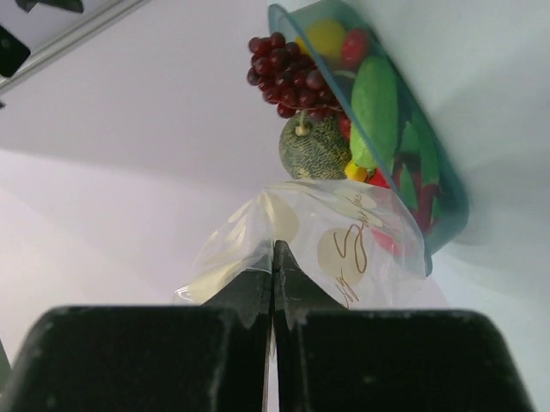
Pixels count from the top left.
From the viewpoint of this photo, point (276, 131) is 74.7 cm away.
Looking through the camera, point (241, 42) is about 77.6 cm away.
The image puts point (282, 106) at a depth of 38.9 cm.
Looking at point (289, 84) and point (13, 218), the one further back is point (13, 218).
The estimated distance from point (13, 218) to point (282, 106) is 72.4 cm.
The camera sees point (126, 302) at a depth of 74.1 cm.
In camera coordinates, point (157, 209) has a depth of 76.0 cm.
